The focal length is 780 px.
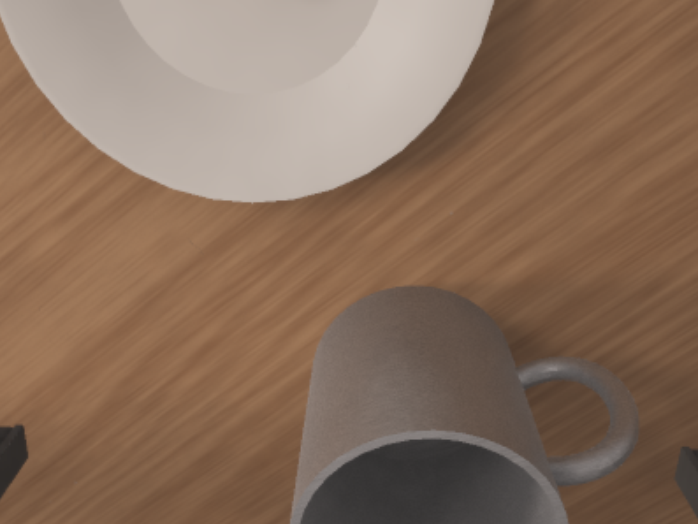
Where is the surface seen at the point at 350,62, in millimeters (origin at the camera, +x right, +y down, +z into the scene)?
(1, -76, 302)

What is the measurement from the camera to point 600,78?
1.007 ft

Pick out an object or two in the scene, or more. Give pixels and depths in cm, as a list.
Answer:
- plate (229,39): 30.2 cm
- mug (433,503): 33.9 cm

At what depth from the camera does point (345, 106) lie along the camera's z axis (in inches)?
11.94

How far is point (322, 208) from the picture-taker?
330 millimetres

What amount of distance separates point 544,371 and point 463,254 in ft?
0.195

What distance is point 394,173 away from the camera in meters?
0.323

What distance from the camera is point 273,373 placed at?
359 millimetres

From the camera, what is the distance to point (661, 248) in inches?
13.07

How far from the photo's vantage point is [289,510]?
38.8 centimetres

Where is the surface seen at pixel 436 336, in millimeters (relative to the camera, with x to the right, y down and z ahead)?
(33, 28, 297)

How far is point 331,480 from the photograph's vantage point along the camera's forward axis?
326mm

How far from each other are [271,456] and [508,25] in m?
0.222
